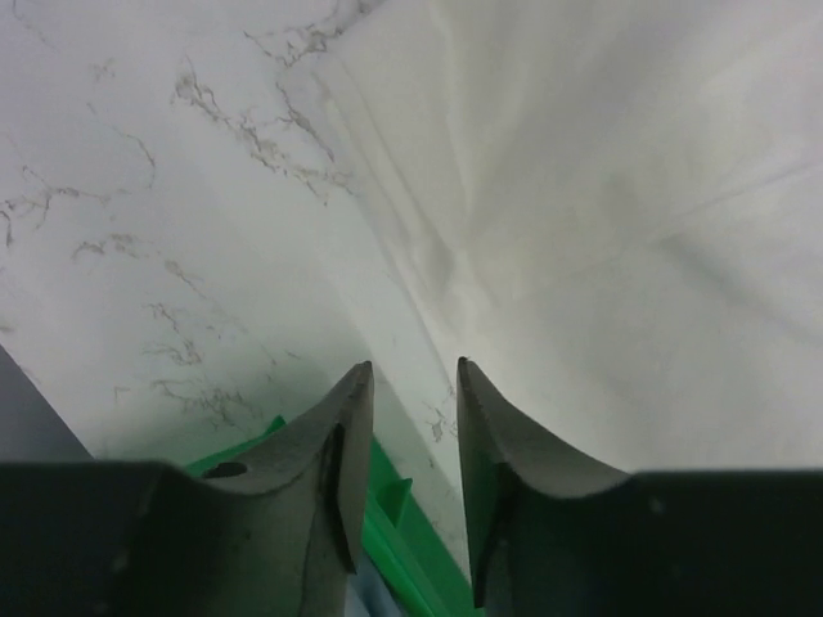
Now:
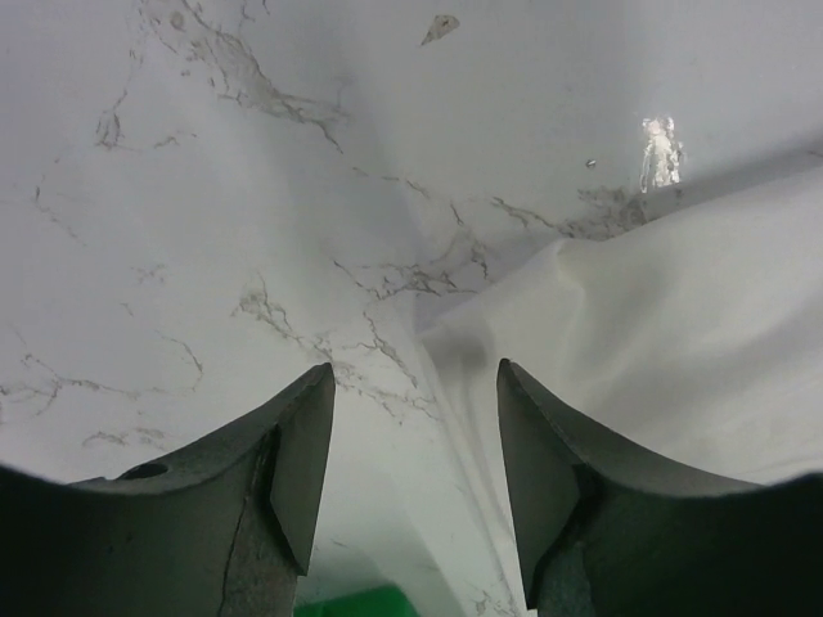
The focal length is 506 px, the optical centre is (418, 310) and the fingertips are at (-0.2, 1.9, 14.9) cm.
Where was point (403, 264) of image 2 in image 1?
[301, 25]
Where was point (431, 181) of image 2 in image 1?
out of view
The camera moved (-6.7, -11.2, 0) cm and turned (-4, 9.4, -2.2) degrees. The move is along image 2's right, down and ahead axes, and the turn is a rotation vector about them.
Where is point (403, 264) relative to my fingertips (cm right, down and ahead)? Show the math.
Same point in image 1: (301, 25)
Lens distortion: small
With the camera's turn undone = (301, 25) rotated by (4, -9.4, 2.2) degrees = (215, -47)
Disparity in y = -47 − 264 = -311 px
Pixels from centre = -47 − 310 = -357 px
Depth = (focal length × move down − pixels from centre × move ahead) ÷ disparity = (506 × (-11.2) − (-357) × 0) ÷ (-311) = (-5667.2 − 0) ÷ (-311) = -5667.2 ÷ (-311) = 18.2 cm
Right of the camera = (x − centre x) × depth ÷ focal length = (403 − 418) × 18.2 ÷ 506 = -0.5 cm
Down from the camera = (y − centre y) × depth ÷ focal length = (264 − 310) × 18.2 ÷ 506 = -1.7 cm
From the fingertips = (right, down, depth) − fingertips = (-0.5, -1.7, 18.2) − (-0.2, 1.9, 14.9) = (-0.3, -3.6, 3.3) cm
Would the fingertips close on that exact spot? no
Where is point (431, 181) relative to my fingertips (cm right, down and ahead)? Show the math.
Same point in image 1: out of view, so can't triangulate
Depth ≈ 16.6 cm
Right of the camera = (x − centre x) × depth ÷ focal length = (431 − 418) × 16.6 ÷ 506 = 0.4 cm
Down from the camera = (y − centre y) × depth ÷ focal length = (181 − 310) × 16.6 ÷ 506 = -4.2 cm
From the fingertips = (right, down, depth) − fingertips = (0.4, -4.2, 16.6) − (-0.2, 1.9, 14.9) = (0.6, -6.1, 1.7) cm
Would the fingertips close on that exact spot? no
